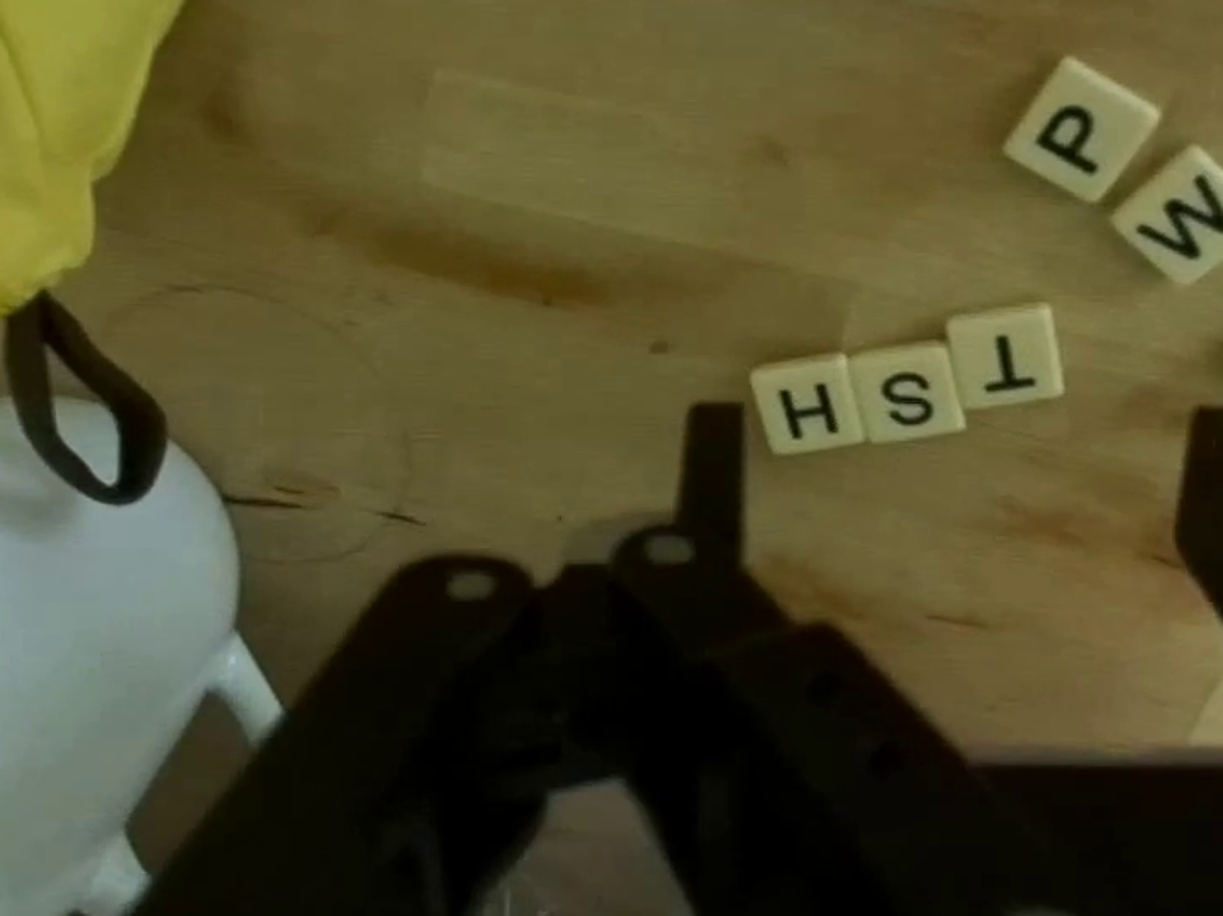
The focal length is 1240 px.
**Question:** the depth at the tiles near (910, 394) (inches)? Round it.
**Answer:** It's about 9 inches away.

